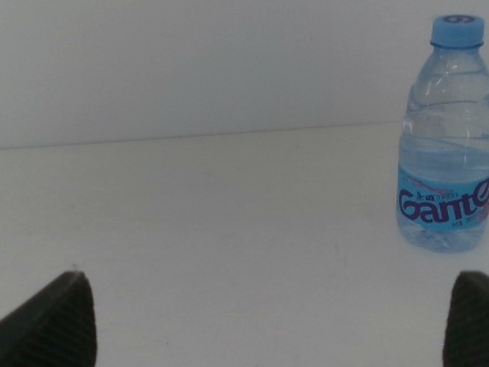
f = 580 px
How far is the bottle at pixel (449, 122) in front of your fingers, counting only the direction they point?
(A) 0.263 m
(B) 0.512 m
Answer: A
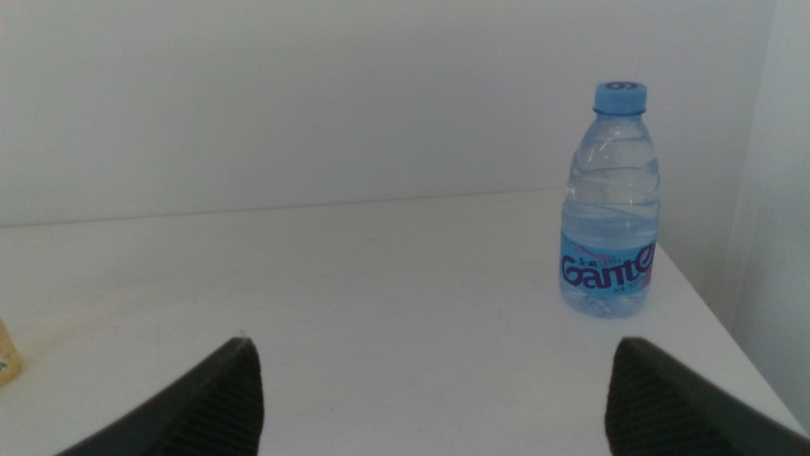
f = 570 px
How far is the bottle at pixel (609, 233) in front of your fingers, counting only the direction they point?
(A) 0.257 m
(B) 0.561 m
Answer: A
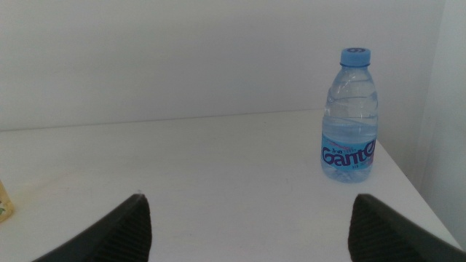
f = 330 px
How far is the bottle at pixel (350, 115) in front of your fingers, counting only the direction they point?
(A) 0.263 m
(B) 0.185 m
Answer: A
